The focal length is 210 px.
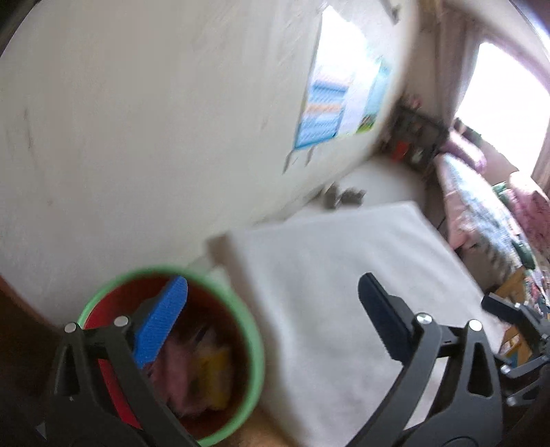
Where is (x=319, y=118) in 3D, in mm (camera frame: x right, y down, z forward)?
(192, -423, 820)

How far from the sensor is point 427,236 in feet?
1.510

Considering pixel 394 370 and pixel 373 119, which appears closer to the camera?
pixel 394 370

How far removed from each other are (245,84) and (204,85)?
0.123m

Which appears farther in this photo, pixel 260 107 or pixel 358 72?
pixel 358 72

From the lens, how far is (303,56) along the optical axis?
0.517 metres

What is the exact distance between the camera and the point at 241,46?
14.21 inches

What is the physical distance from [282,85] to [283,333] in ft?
2.038

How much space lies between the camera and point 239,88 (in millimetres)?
445

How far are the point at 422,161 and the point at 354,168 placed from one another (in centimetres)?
114.7

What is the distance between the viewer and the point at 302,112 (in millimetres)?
703

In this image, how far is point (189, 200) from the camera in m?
0.535

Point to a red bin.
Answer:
(172,358)

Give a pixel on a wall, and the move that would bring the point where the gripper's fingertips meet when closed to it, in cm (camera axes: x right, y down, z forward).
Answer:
[138,120], offset (-25.4, -21.4, 17.3)

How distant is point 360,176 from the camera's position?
1670 mm

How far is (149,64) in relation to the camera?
0.249m

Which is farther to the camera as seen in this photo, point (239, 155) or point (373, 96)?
point (373, 96)

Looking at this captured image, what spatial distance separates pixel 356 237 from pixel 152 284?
37.8cm

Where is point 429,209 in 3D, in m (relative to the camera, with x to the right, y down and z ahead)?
(1.410, -0.066, 1.532)
